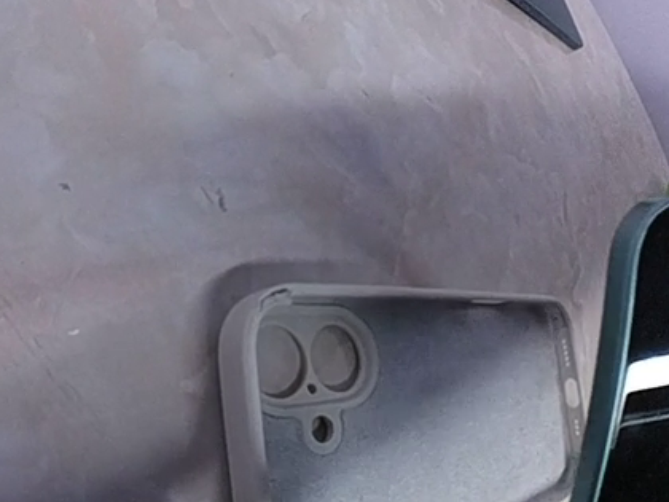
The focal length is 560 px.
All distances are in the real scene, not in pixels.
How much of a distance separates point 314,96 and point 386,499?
0.373 feet

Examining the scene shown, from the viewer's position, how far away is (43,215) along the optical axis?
0.10 metres

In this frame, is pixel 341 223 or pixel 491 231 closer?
pixel 341 223

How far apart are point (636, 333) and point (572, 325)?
160 mm

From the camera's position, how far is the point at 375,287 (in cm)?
14.7

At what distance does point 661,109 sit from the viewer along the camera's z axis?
57.2 cm

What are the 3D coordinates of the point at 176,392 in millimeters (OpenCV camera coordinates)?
(-31, 28, 106)

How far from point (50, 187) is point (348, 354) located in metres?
0.08

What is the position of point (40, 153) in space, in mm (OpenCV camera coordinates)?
(-58, -20, 101)

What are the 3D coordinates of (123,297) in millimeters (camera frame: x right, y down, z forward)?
(-41, 9, 105)

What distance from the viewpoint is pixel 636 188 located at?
384 mm

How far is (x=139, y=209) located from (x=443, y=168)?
11.7 centimetres

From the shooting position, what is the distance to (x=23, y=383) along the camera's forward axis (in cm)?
8.6

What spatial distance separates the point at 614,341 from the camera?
0.08 meters

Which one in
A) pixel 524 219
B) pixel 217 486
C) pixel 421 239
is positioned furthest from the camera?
pixel 524 219

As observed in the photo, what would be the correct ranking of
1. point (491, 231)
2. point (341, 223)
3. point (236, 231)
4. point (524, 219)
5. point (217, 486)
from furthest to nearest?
point (524, 219), point (491, 231), point (341, 223), point (236, 231), point (217, 486)

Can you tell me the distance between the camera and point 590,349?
24.1 cm

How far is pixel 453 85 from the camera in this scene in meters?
0.22

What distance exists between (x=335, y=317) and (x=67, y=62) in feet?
0.29

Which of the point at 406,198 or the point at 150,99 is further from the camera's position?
the point at 406,198

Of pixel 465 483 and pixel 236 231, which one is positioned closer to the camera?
pixel 236 231

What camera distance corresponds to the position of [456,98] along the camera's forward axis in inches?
8.70
